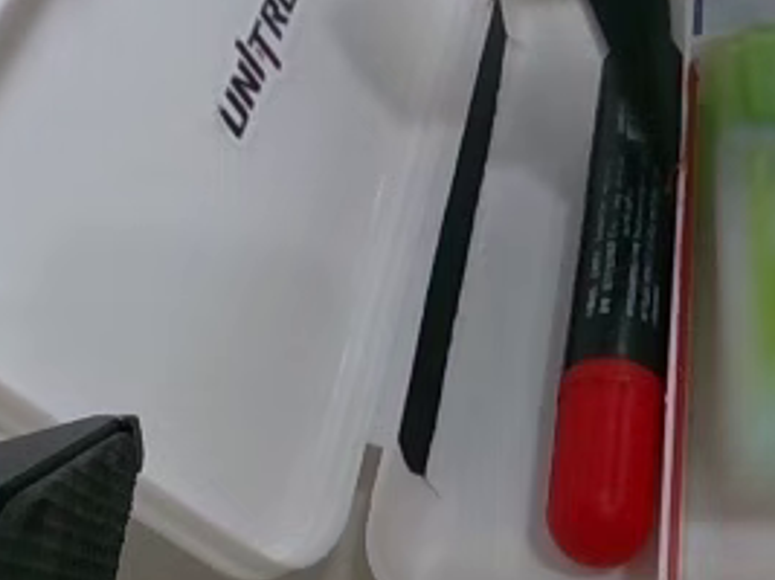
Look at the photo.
In reality, the marker located at column 608, row 424 is 0.015 metres wide.
The estimated depth of the marker located at column 608, row 424 from the camera is 0.175 metres.
